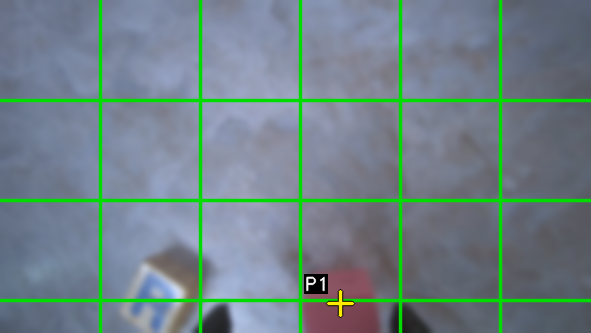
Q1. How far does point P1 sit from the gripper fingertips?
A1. 1.5 cm

